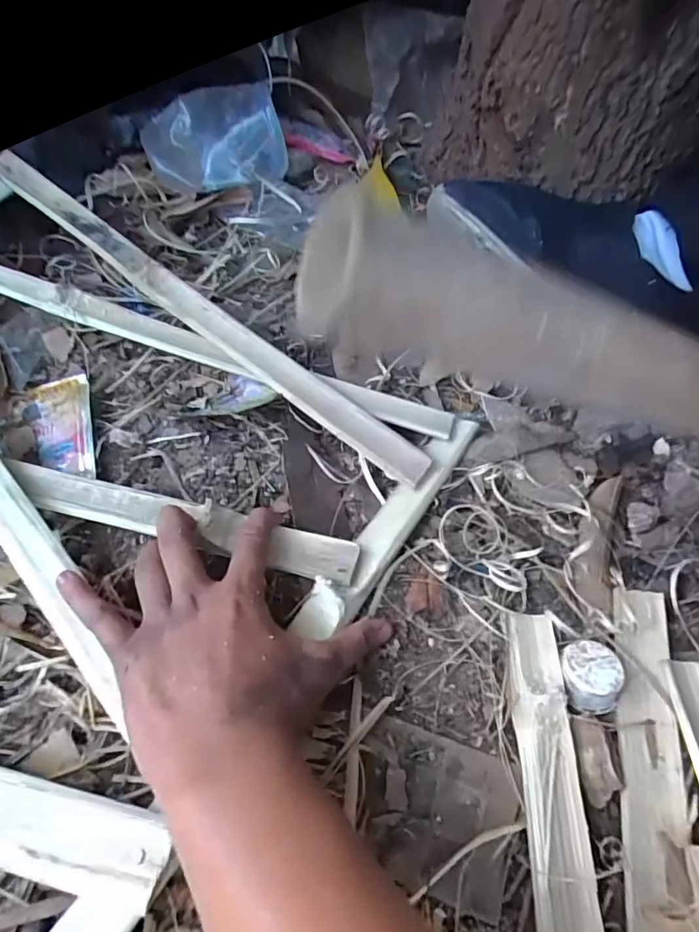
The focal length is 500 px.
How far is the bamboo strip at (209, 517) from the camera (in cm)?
32.6
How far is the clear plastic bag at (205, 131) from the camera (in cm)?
54.0
